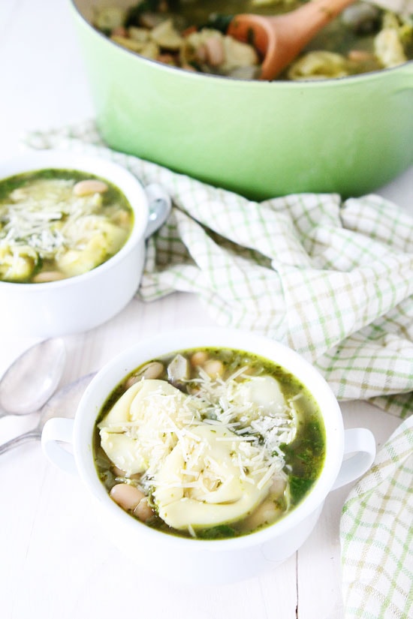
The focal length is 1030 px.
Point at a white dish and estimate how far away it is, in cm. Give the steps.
Pixel: (209, 551)
Opposite edges: (44, 452), (357, 476)
Size in pixels = √((357 - 44)² + (476 - 452)²) = 314 px
True size ≈ 13.4 cm
Distance from the camera = focal length × true size / size in pixels = 1030 × 13.4 / 314 = 44.0 cm
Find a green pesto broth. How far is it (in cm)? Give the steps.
Pixel: (228, 382)
Opposite edges: (93, 447), (323, 429)
Size in pixels = √((323 - 93)² + (447 - 429)²) = 231 px
True size ≈ 10.4 cm
Distance from the camera = focal length × true size / size in pixels = 1030 × 10.4 / 231 = 46.4 cm
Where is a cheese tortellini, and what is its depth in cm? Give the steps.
Pixel: (206, 481)
Opposite edges: (158, 511), (257, 449)
Size in pixels = √((257 - 158)² + (511 - 449)²) = 117 px
True size ≈ 5.0 cm
Distance from the camera = focal length × true size / size in pixels = 1030 × 5.0 / 117 = 44.0 cm
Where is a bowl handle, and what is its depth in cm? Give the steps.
Pixel: (357, 455)
Opposite edges: (336, 489), (366, 428)
Size in pixels = √((366 - 336)² + (489 - 428)²) = 68 px
True size ≈ 3.0 cm
Distance from the camera = focal length × true size / size in pixels = 1030 × 3.0 / 68 = 45.4 cm
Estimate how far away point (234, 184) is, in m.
0.61
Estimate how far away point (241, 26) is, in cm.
66.7
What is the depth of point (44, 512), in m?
0.49
